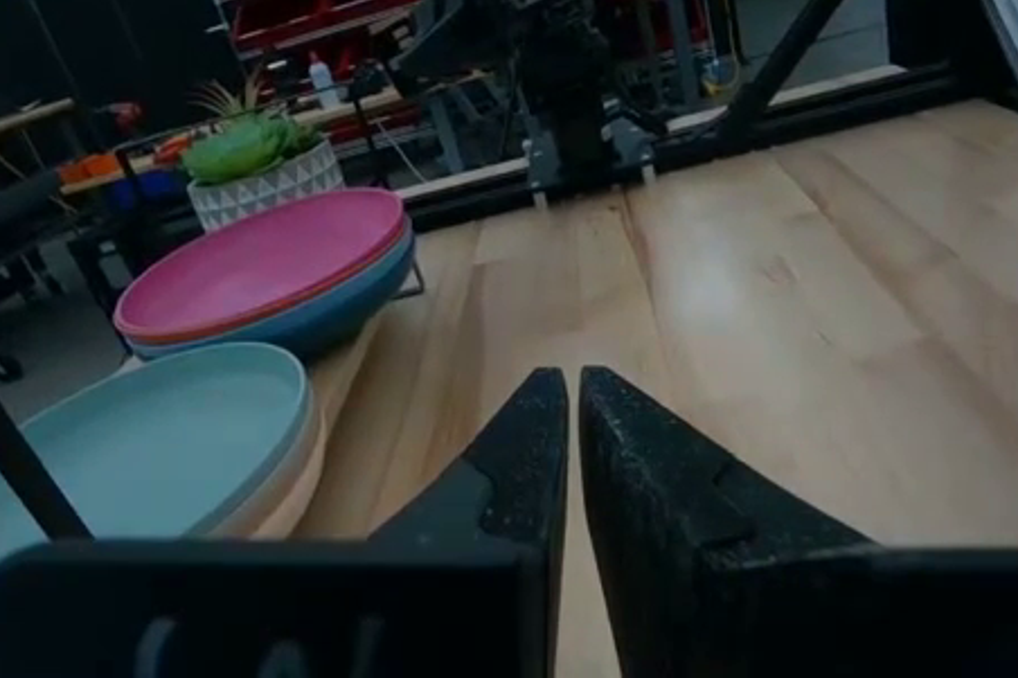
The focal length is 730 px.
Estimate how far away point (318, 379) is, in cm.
43.0
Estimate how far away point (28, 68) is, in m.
3.797
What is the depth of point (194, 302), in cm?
48.9
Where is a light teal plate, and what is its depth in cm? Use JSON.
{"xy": [167, 440], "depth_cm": 37.9}
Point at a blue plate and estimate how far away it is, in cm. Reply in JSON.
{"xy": [323, 318], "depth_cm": 42.5}
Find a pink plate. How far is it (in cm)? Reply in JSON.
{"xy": [257, 264], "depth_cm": 52.1}
